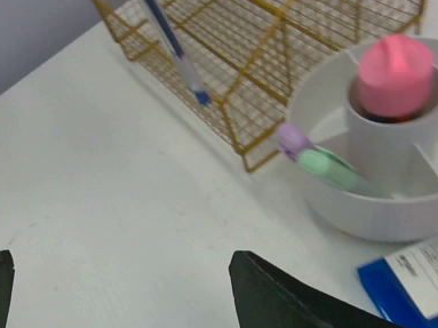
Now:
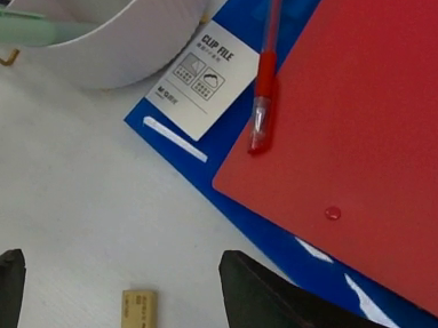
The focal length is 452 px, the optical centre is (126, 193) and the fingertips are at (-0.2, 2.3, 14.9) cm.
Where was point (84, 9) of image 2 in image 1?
[366, 167]
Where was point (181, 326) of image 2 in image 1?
out of view
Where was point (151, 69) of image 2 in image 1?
[400, 238]
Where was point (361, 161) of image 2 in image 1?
out of view
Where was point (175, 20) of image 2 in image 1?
out of view
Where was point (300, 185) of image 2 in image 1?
out of view
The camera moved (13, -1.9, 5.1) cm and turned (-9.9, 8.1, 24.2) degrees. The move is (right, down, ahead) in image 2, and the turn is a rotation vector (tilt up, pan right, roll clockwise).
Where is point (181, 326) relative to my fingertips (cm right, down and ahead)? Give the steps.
Match in image 1: out of view, so can't triangulate
Estimated depth ≈ 30.0 cm
Right of the camera = (x - centre x) · depth / focal length = (181 - 126) · 30.0 / 452 = 3.7 cm
Down from the camera = (y - centre y) · depth / focal length = (326 - 193) · 30.0 / 452 = 8.8 cm
From the fingertips = (right, down, depth) - fingertips = (3.7, 8.8, 30.0) - (-0.2, 2.3, 14.9) = (3.9, 6.5, 15.1) cm
Between the fingers? no
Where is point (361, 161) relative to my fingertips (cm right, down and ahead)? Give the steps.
Match in image 1: out of view, so can't triangulate
Estimated depth ≈ 25.8 cm
Right of the camera ≈ 13.6 cm
Down from the camera ≈ -1.9 cm
From the fingertips = (right, down, depth) - fingertips = (13.6, -1.9, 25.8) - (-0.2, 2.3, 14.9) = (13.8, -4.2, 10.9) cm
Between the fingers? no
